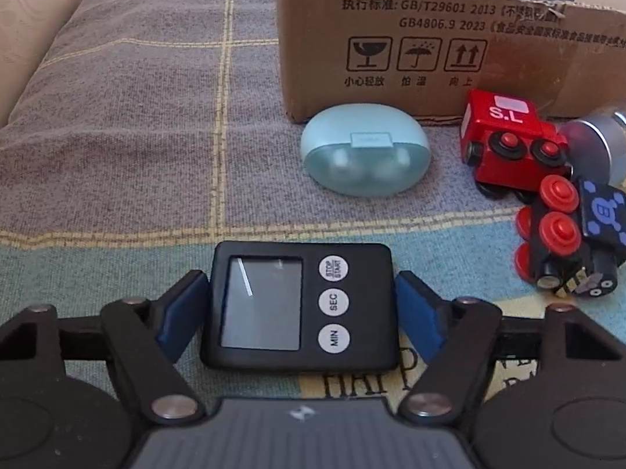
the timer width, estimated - 65 millimetres
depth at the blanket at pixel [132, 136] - 205 millimetres
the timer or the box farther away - the box
